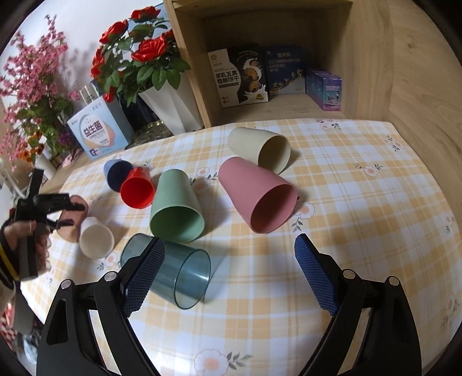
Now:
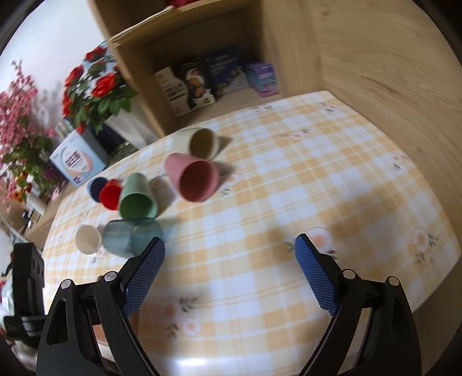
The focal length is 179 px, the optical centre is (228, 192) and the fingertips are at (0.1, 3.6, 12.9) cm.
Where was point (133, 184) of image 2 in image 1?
[176, 188]
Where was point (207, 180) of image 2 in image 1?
[281, 207]
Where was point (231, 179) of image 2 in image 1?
[305, 209]
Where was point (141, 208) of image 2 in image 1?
[179, 222]
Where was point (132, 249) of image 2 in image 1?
[174, 285]
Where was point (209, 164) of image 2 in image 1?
[293, 189]
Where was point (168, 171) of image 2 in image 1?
[225, 179]
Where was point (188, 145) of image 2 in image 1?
[259, 153]
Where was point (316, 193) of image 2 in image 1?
[390, 249]
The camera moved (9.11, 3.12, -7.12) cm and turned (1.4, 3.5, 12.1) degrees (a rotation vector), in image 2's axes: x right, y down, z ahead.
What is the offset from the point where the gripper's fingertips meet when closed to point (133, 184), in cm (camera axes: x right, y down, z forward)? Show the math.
Match in image 1: (176, 188)
Lens distortion: too large to triangulate
Depth ≈ 29.2 cm
Right of the camera ≈ -17.1 cm
Down from the camera ≈ -1.5 cm
From the fingertips = (right, down, depth) - fingertips = (-17.1, -1.5, 29.2) - (0.1, 3.6, 12.9) = (-17.2, -5.1, 16.3) cm
Between the fingers? no
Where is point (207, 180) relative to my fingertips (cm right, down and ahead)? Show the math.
Match in image 1: (281, 207)
Lens distortion: small
Without the rotation = (281, 207) rotated by (-1.4, -3.5, -12.1) degrees = (272, 201)
Disparity in x = 272 - 207 = 65 px
Pixels from centre = 272 - 228 = 44 px
Depth = (focal length · move right - pixels from centre · move ahead) / disparity = (179 · 9.11 - 44 · (-7.12)) / 65 = (1630.69 - (-313.28)) / 65 = 1943.97 / 65 = 29.9 cm
Right of the camera = (x - centre x) · depth / focal length = (207 - 228) · 29.9 / 179 = -3.5 cm
Down from the camera = (y - centre y) · depth / focal length = (180 - 192) · 29.9 / 179 = -2.0 cm
From the fingertips = (right, down, depth) - fingertips = (-3.5, -2.0, 29.9) - (0.1, 3.6, 12.9) = (-3.6, -5.6, 17.0) cm
Between the fingers? no
